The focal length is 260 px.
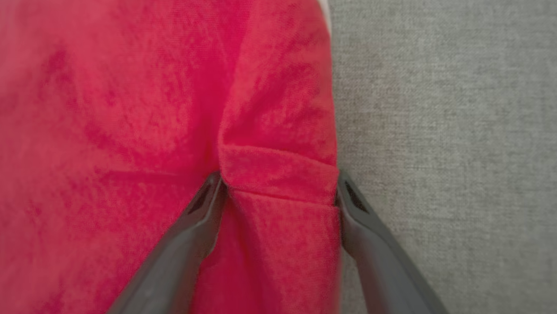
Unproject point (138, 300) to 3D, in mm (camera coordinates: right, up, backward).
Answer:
(-33, -33, -58)

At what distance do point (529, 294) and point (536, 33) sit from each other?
95 mm

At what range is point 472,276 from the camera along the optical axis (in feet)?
0.27

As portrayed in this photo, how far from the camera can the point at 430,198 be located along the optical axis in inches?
3.53

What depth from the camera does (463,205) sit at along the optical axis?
87mm

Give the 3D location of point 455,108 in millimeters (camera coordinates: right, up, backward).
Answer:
(65, 18, -93)

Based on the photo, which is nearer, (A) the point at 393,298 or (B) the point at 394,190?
(A) the point at 393,298

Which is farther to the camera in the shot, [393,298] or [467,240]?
[467,240]

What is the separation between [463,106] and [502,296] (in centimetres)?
6.8

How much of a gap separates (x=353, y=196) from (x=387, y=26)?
70 millimetres

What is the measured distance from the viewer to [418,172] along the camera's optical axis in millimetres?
92

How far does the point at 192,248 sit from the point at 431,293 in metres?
0.07

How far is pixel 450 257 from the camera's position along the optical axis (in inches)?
3.36

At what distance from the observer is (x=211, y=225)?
0.283ft

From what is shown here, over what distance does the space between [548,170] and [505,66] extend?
0.04 meters

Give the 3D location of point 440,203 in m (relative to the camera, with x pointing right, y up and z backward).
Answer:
(0.058, -0.017, -0.089)

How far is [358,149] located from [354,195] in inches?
0.73

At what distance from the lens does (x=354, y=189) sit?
0.09 m

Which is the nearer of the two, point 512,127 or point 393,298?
point 393,298

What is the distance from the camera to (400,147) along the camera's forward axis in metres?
0.10

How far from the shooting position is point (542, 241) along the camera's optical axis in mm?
79
